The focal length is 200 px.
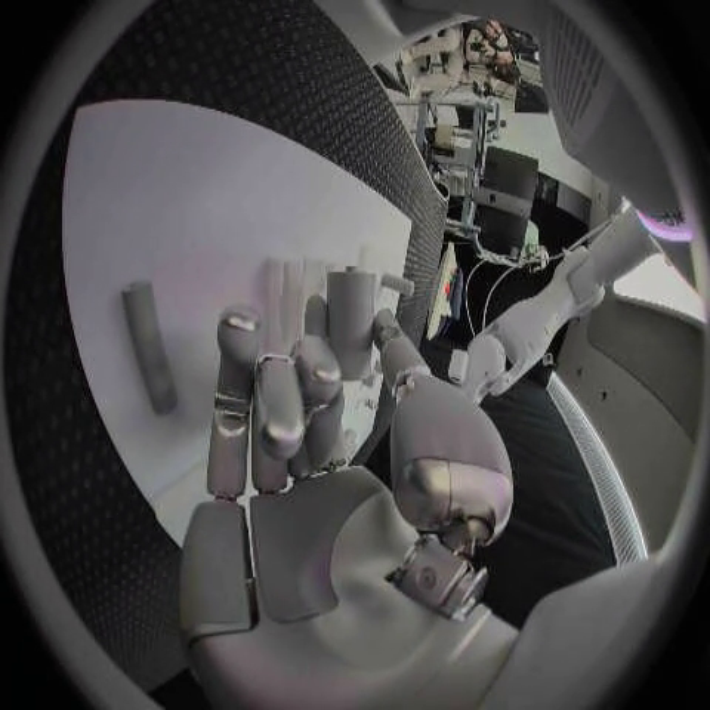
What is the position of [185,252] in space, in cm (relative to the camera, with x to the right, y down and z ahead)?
(-8.1, -4.0, 7.3)

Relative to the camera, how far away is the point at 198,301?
8.6 cm

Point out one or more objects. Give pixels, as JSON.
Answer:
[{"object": "loose grey peg", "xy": [147, 348]}]

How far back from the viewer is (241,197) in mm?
87

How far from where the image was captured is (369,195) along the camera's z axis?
182 mm

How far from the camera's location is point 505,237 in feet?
2.857

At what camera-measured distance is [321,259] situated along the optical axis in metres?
0.156

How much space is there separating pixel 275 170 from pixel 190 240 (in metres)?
0.062

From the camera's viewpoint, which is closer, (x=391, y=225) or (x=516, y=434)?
(x=391, y=225)

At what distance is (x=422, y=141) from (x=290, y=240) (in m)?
1.217

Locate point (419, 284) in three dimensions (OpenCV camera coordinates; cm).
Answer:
(17.0, -13.6, 45.8)

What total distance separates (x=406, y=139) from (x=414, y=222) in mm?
126

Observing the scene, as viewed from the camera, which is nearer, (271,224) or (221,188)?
(221,188)

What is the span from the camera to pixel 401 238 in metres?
0.283

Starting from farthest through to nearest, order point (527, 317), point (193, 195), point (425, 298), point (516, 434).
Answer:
point (516, 434)
point (425, 298)
point (527, 317)
point (193, 195)

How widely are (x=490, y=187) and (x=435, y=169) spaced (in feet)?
1.099

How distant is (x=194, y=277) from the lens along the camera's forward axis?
80 mm

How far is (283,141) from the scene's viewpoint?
0.093m
